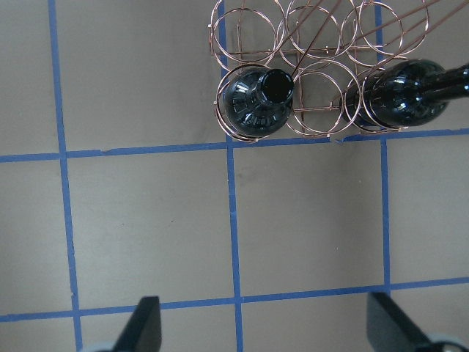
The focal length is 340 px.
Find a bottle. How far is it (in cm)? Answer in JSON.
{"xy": [258, 97], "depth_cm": 26.4}
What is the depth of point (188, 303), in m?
0.524
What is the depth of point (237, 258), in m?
0.524
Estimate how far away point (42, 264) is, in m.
0.505
